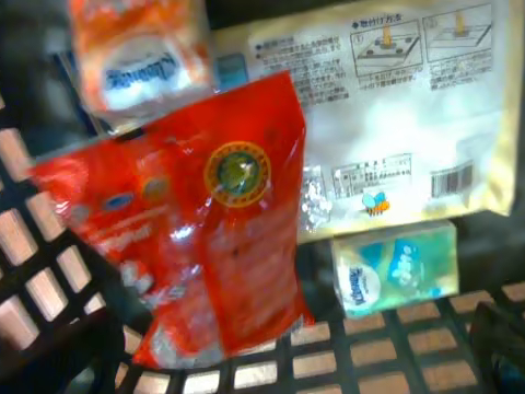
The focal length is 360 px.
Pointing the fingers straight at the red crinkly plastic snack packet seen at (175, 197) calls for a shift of 0.05 metres to the left and 0.01 metres up.
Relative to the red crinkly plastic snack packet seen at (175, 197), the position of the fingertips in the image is lower.
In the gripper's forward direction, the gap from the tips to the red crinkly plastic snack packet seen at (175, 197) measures 0.05 metres.
